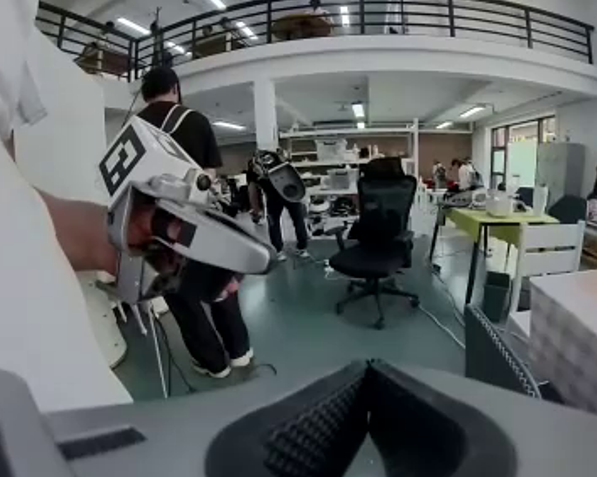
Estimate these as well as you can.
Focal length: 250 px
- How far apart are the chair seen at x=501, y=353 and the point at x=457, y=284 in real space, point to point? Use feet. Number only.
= 6.9
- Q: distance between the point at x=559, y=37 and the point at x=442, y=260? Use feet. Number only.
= 13.7
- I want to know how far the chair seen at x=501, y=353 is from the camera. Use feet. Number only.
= 1.0
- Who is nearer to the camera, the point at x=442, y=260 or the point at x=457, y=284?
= point at x=457, y=284
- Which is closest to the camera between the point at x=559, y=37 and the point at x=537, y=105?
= point at x=559, y=37
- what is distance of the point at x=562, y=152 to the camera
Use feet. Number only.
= 9.1
